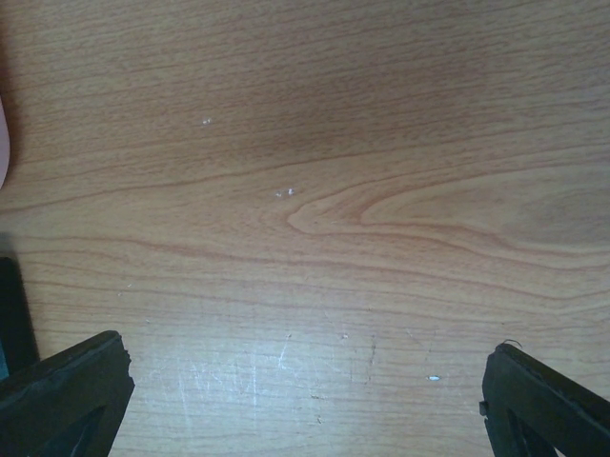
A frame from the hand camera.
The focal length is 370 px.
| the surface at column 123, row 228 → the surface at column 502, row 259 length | 0.14 m. |
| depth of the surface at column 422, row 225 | 0.13 m. |
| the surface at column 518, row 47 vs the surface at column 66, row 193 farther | The surface at column 66, row 193. |
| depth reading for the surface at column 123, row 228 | 0.15 m. |
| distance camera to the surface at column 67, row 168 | 0.15 m. |
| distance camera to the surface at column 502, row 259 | 0.13 m. |
